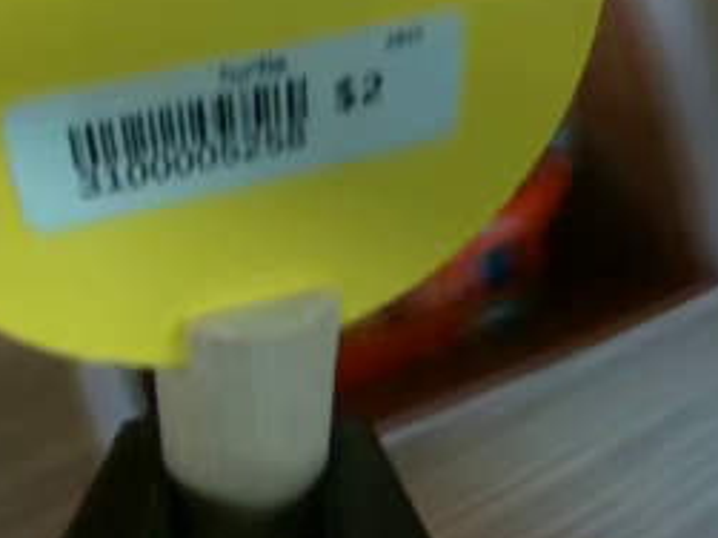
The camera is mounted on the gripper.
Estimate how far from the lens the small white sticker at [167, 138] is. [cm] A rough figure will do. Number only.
6
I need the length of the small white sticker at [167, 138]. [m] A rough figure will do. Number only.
0.03
